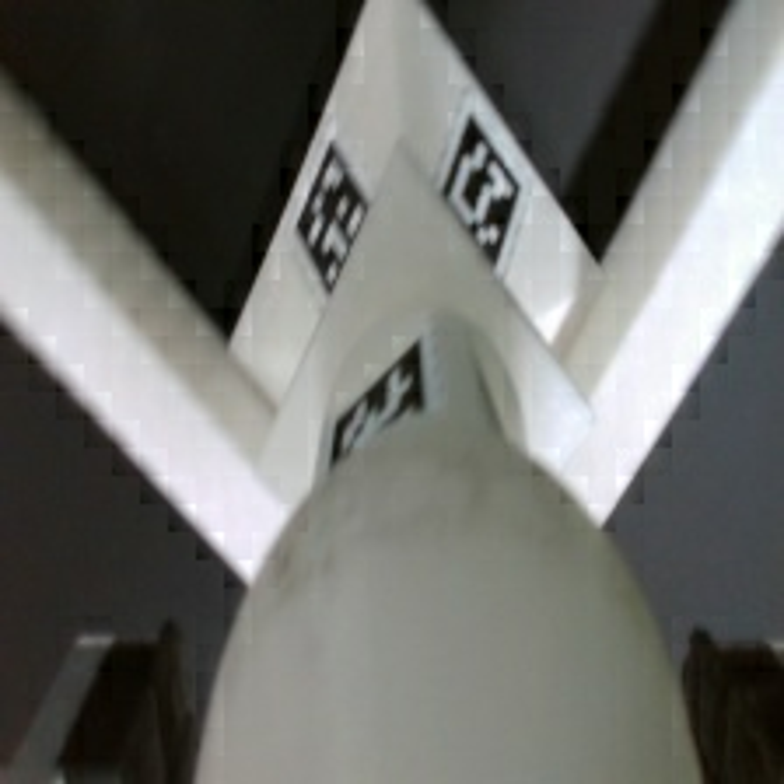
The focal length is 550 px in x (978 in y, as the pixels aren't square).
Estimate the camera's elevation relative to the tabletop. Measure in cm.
17.7
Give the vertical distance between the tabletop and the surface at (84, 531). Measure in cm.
0.0
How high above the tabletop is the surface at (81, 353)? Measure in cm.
3.2
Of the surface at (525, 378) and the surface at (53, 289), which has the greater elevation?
surface at (525, 378)
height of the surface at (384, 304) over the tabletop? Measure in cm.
6.3
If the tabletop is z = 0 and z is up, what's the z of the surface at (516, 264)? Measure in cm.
2.0
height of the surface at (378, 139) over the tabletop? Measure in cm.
1.8
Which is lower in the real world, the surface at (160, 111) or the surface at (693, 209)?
surface at (160, 111)
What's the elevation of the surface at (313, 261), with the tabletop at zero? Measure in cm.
1.7
